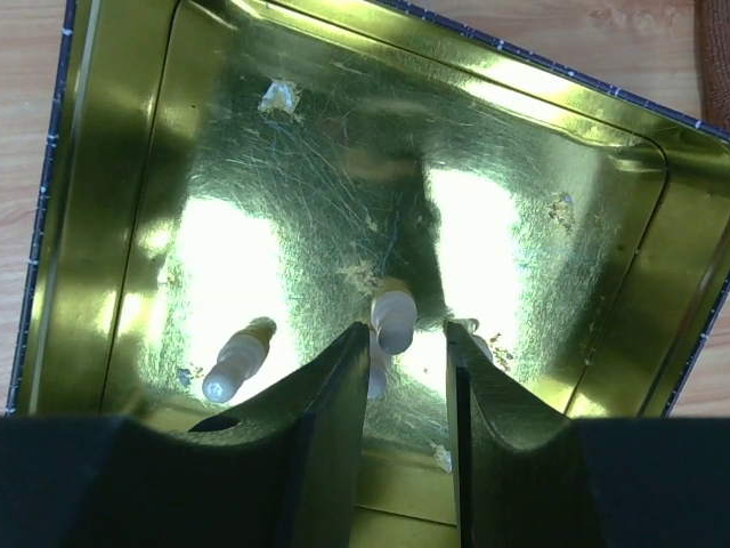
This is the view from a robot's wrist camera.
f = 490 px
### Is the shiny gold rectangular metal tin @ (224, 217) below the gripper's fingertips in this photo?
No.

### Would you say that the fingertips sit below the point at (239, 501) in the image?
No.

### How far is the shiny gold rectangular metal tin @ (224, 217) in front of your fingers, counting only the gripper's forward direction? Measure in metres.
0.04 metres along the approach axis.

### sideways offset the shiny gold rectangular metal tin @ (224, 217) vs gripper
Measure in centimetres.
My estimate is 6 centimetres to the left.

